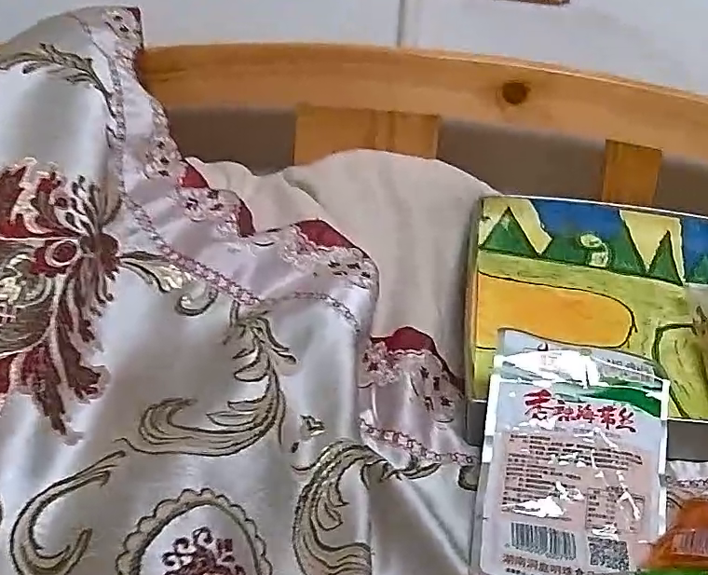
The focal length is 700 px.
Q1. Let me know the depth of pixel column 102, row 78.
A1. Pixel column 102, row 78 sits about 44.1 centimeters away.

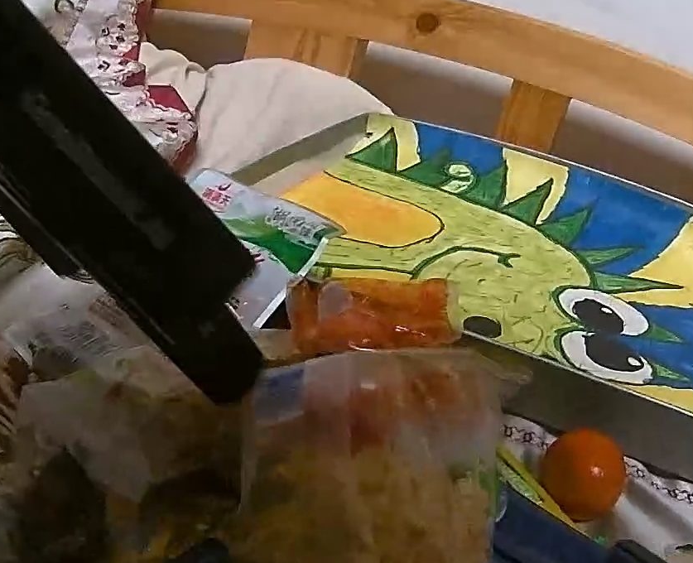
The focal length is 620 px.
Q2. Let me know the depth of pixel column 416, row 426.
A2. Pixel column 416, row 426 sits about 13.6 centimeters away.

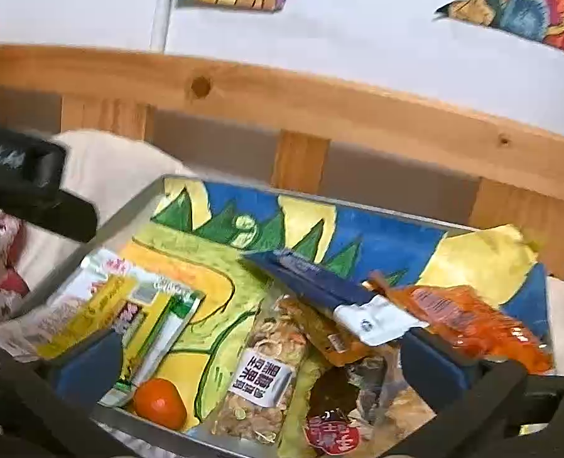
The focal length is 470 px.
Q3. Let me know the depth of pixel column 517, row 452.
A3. Pixel column 517, row 452 sits about 5.6 centimeters away.

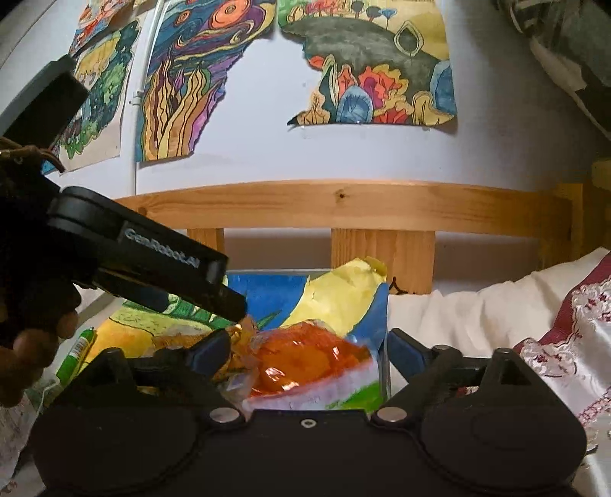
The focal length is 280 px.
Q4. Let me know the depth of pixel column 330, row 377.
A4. Pixel column 330, row 377 sits about 13.7 centimeters away.

